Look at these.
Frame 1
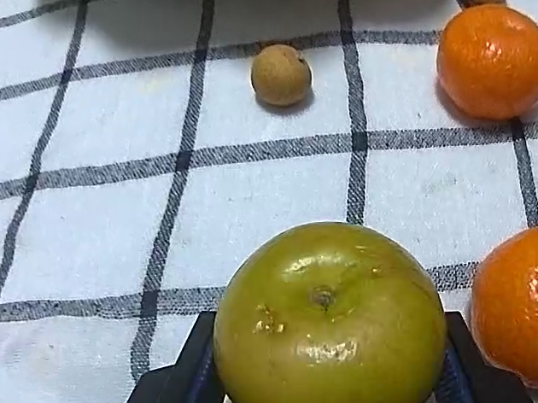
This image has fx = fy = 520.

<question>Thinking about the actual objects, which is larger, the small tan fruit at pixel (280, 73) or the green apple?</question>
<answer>green apple</answer>
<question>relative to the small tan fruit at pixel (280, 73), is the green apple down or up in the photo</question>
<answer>down</answer>
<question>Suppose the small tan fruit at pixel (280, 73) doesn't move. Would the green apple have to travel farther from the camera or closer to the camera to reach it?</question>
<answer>farther</answer>
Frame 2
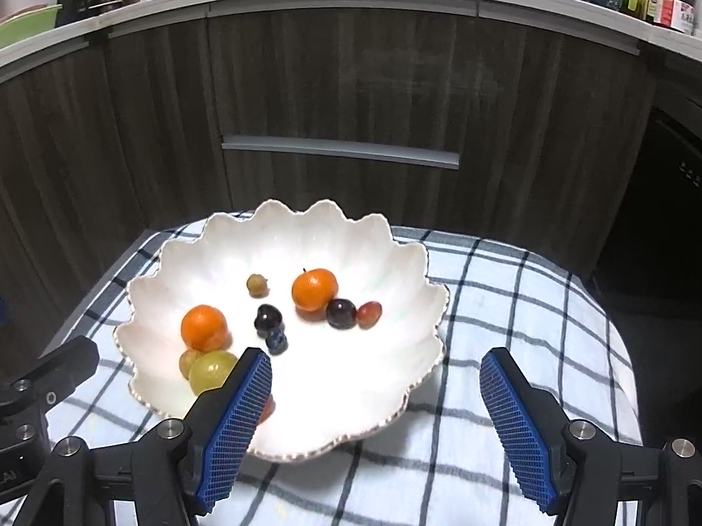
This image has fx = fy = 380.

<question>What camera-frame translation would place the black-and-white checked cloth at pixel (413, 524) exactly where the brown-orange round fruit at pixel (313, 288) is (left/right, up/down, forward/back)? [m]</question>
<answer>0.083 left / 0.159 up / 0.129 forward</answer>
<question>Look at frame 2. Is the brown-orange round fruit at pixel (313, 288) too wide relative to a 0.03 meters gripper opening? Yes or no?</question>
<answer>Yes</answer>
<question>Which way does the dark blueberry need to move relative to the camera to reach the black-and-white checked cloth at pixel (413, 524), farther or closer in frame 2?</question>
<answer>closer</answer>
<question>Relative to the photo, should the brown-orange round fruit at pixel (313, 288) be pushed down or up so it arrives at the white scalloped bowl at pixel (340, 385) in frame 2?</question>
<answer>down</answer>
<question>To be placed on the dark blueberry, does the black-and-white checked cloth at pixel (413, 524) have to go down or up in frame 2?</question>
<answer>up</answer>
